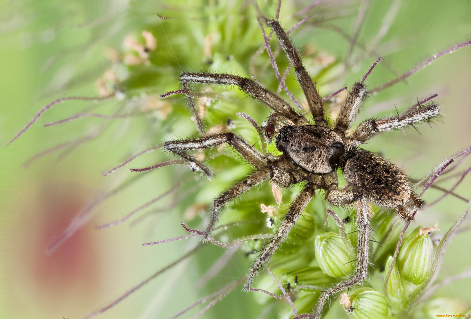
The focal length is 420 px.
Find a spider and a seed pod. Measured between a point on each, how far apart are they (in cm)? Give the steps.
Spider: at (310, 158), depth ≈ 1.9 cm
Seed pod: at (416, 256), depth ≈ 1.5 cm
Gap across the image ≈ 0.5 cm
Depth gap = 1.9 - 1.5 = 0.4 cm
Distance = √(gap across the image² + depth gap²) = √(0.5² + 0.4²) = 0.6 cm
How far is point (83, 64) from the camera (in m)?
0.02
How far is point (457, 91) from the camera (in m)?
0.02
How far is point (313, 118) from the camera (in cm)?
2.1
